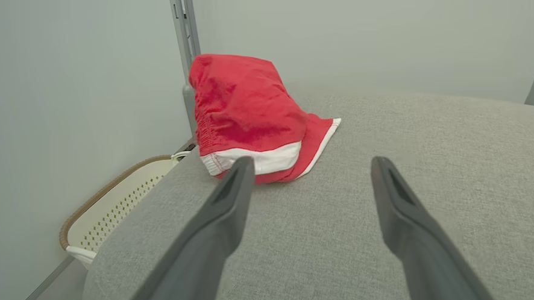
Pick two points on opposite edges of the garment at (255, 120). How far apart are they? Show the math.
True size ≈ 17.2 cm
Opposite edges: (195, 110), (333, 133)
Size in the image = √((333 − 195)² + (133 − 110)²) = 140 px
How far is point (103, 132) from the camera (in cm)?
61.4
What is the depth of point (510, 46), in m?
0.71
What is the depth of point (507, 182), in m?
0.31
